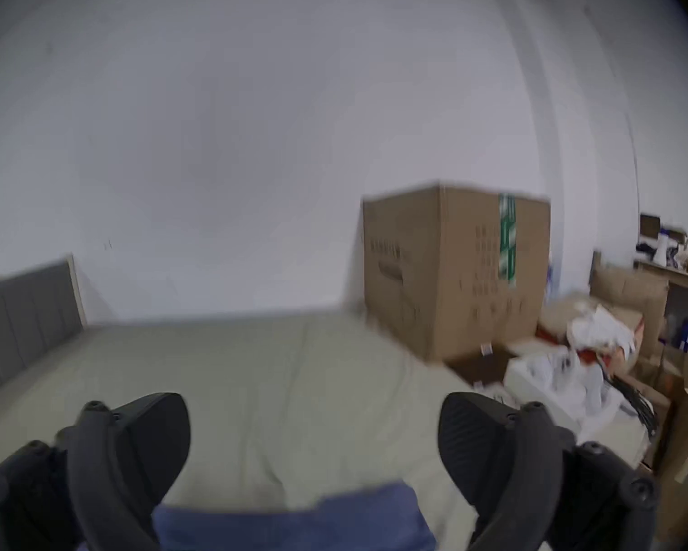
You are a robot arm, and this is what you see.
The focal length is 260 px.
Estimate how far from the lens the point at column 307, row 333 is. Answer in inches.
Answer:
About 40.7 in
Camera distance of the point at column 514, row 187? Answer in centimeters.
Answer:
About 143.2 cm
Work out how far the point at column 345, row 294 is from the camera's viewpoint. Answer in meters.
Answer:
About 1.238 m
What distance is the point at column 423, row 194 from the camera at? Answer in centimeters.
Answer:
About 69.1 cm
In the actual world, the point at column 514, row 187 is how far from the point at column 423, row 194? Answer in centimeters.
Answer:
About 123.5 cm
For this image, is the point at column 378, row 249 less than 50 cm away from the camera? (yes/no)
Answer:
No
